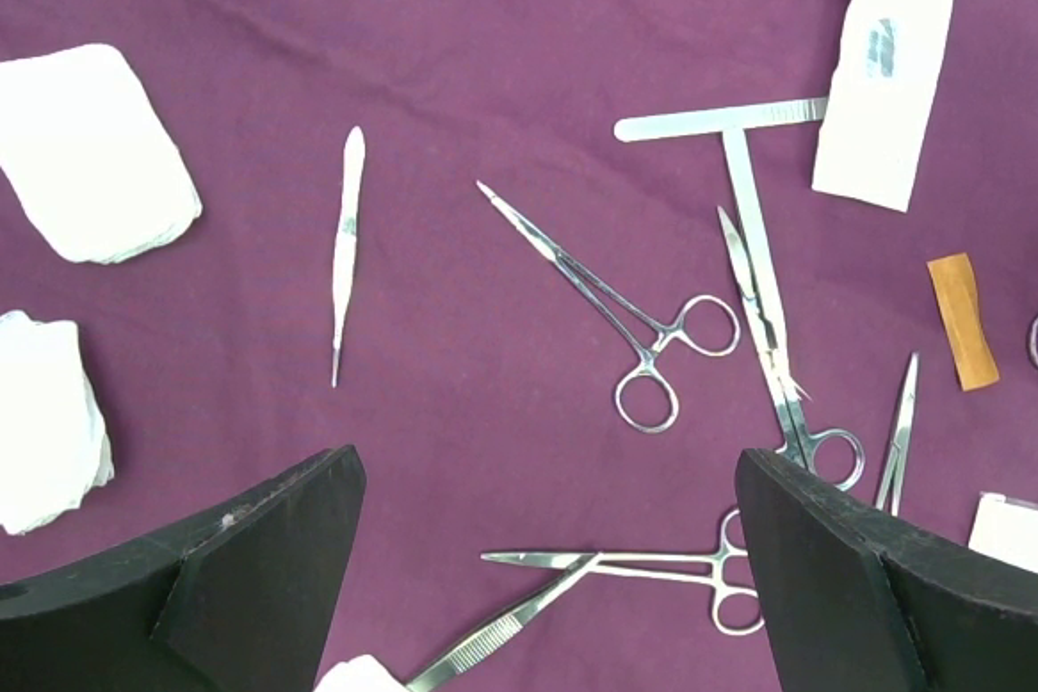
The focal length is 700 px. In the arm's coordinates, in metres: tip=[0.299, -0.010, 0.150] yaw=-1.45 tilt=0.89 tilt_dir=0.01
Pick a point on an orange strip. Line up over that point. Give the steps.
Orange strip: pixel (955, 287)
Going straight down, the gripper lands at: (516, 423)
Error right in the image ≈ 0.197 m
Error up in the image ≈ 0.059 m
Image right, in the arm's axes = (cos(yaw), sin(yaw)) = (cos(-1.45), sin(-1.45)) = (0.121, -0.993)
Image up, in the arm's axes = (-sin(yaw), cos(yaw)) = (0.993, 0.121)
Move = error right * image right + error up * image up = 0.197 * (0.121, -0.993) + 0.059 * (0.993, 0.121) = (0.082, -0.188) m
New position = tip + move = (0.299, -0.010) + (0.082, -0.188) = (0.381, -0.198) m
Distance to move = sqrt(0.082^2 + (-0.188)^2) = 0.205 m
Already lined up (within 0.02 m)? 0.205 >= 0.02, so no
